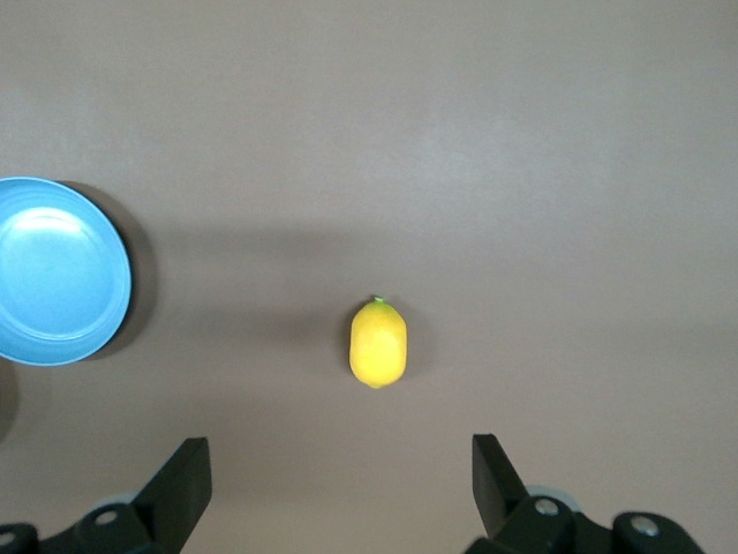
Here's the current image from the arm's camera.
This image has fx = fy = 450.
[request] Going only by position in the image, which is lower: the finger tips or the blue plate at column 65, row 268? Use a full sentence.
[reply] In the image, the finger tips appear lower than the blue plate at column 65, row 268.
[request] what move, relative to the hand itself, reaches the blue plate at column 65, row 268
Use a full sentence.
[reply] Your fingertips get to the blue plate if you move the hand 31 cm to the left, 3 cm up and 32 cm forward.
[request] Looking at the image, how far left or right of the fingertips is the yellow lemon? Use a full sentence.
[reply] With respect to the gripper tips, the lateral displacement of the yellow lemon is 2 cm to the right.
